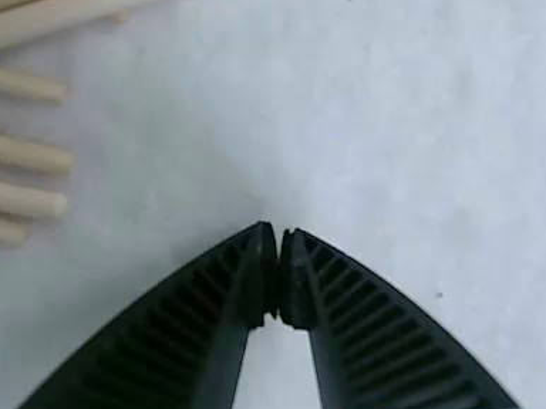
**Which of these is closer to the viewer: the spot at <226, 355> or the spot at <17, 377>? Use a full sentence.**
Looking at the spot at <226, 355> and the spot at <17, 377>, the camera sits closer to the spot at <226, 355>.

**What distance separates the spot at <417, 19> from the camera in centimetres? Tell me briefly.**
The depth at the spot at <417, 19> is 14.8 cm.

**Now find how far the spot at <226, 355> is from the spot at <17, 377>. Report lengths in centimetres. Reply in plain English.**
Straight-line distance, the spot at <17, 377> to the spot at <226, 355>: 5.8 cm.

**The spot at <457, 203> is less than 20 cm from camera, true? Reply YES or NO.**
YES

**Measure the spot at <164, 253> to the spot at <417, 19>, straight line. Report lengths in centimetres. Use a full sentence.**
The segment joining the spot at <164, 253> and the spot at <417, 19> has a length of 7.9 cm.

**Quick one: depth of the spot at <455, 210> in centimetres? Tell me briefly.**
The spot at <455, 210> is at a depth of 15.7 cm.

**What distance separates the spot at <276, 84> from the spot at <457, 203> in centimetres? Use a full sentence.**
Measured point to point, the spot at <276, 84> and the spot at <457, 203> are 5.4 cm apart.

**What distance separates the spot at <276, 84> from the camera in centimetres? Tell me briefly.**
The spot at <276, 84> is at a depth of 14.3 cm.

